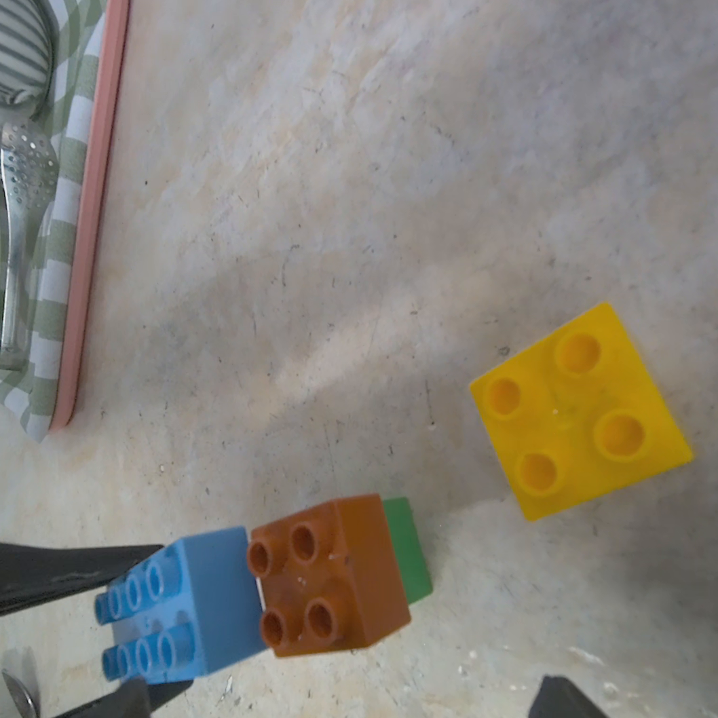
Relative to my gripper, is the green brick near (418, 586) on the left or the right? Right
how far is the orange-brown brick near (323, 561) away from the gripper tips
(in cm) 2.5 centimeters
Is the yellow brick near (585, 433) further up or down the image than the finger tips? Up
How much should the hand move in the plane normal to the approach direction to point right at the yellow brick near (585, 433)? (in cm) 4.4 centimeters right, 4.8 centimeters up
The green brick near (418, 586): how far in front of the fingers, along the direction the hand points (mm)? 46 millimeters
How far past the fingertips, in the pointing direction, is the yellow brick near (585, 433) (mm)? 15 millimeters
